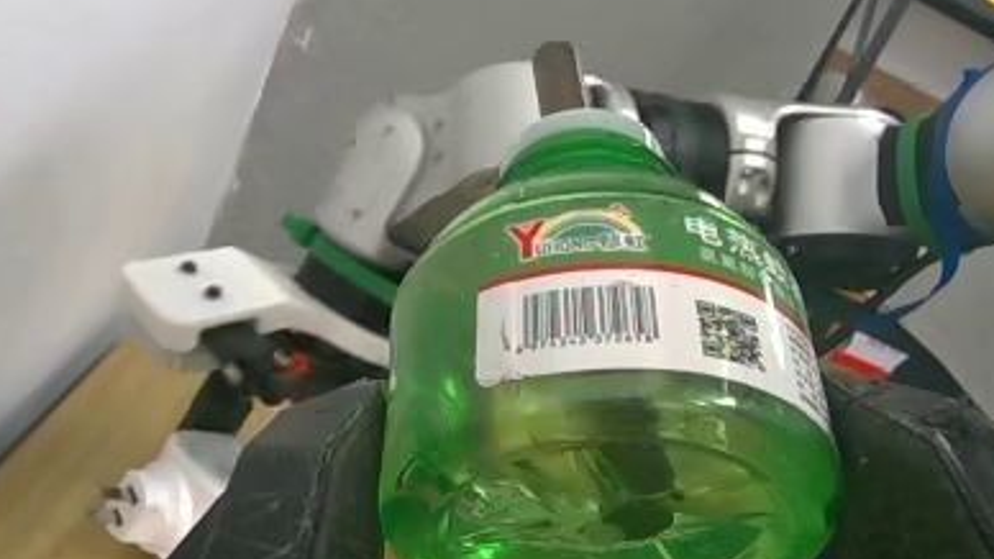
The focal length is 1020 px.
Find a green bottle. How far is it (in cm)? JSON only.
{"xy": [608, 444], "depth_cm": 8.5}
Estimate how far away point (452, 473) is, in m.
0.089
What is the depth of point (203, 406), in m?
0.358
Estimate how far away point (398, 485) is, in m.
0.092
